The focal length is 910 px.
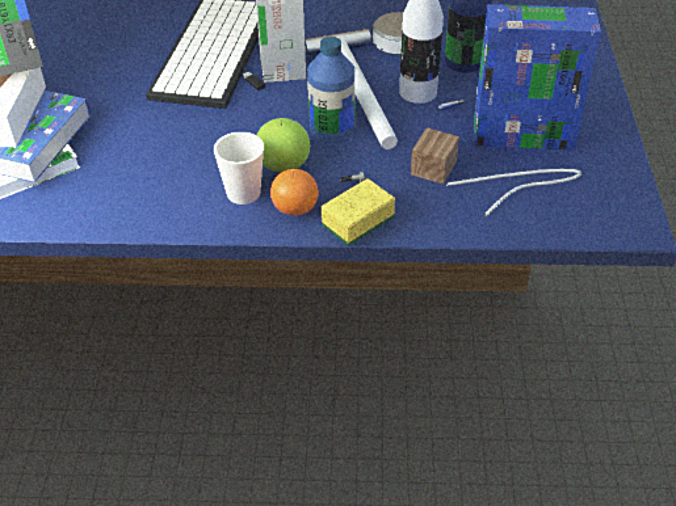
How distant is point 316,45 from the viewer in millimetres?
1505

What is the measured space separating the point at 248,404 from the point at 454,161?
1.025 m

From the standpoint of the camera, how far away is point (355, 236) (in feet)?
3.954

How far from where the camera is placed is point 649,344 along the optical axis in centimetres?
225.1

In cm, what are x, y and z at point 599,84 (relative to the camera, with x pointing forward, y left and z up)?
(145.8, -41.9, 27.0)

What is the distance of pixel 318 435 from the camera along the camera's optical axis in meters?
2.077

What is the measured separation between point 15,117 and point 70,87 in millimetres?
216

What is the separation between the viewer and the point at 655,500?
1.958 m

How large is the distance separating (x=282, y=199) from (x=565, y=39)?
17.03 inches

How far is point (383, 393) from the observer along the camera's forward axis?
2155 mm

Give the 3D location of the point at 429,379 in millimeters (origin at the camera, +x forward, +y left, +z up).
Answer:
(2183, -219, -302)

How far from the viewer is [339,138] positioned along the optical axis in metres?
1.360

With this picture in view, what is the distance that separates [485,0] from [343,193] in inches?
16.34

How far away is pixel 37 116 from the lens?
1322 millimetres

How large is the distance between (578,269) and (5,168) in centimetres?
160.6

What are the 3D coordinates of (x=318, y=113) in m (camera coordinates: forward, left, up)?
(1.333, 0.029, 0.205)

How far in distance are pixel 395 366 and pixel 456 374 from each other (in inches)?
5.74

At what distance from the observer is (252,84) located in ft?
4.775
